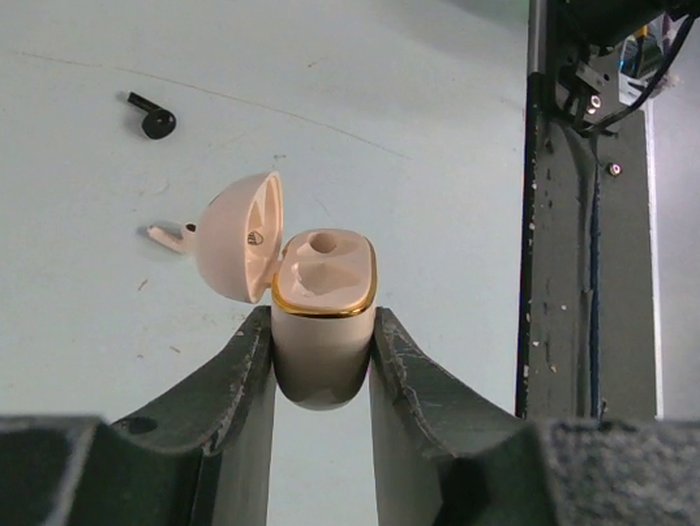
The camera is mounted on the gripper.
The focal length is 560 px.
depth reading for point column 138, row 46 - 31.2 cm
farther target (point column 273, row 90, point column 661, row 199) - Point column 661, row 199
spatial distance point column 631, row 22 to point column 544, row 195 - 15.1 cm
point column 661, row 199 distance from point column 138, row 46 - 41.9 cm
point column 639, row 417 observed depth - 40.8 cm
